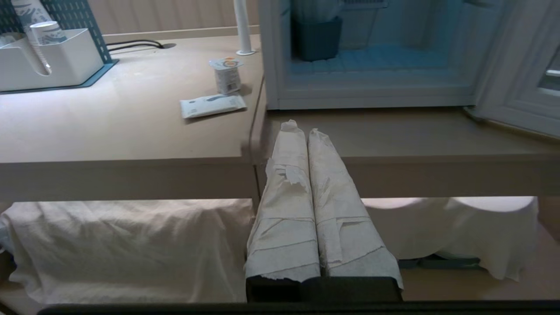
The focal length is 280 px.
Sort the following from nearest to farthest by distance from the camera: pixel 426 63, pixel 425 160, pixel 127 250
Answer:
pixel 425 160 → pixel 426 63 → pixel 127 250

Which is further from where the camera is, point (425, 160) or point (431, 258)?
point (431, 258)

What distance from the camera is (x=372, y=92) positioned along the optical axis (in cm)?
49.4

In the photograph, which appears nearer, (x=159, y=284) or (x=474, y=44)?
(x=474, y=44)

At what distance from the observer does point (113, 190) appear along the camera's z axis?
502 millimetres

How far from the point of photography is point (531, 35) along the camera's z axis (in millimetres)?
368

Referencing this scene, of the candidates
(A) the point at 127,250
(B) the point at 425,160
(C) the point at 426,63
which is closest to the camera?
(B) the point at 425,160

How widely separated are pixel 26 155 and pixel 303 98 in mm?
483

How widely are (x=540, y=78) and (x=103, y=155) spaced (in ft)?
2.18

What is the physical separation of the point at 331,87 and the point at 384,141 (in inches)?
5.18

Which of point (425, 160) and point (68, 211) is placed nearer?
point (425, 160)

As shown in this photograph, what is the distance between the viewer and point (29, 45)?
2.180 feet

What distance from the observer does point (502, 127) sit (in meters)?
0.45

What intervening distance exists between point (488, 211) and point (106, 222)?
0.96 meters

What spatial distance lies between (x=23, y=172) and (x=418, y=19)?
808mm

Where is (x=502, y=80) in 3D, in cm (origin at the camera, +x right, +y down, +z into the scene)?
(32.2, -11.5, 41.1)

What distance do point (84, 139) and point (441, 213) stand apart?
77.4 centimetres

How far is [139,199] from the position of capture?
515 mm

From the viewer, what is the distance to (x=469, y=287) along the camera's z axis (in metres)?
0.76

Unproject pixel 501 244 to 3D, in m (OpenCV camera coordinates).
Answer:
(0.526, 0.202, 0.676)

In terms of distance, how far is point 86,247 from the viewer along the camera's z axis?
80.3cm

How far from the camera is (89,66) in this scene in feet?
2.43

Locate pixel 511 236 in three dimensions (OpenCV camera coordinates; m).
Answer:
(0.537, 0.178, 0.660)
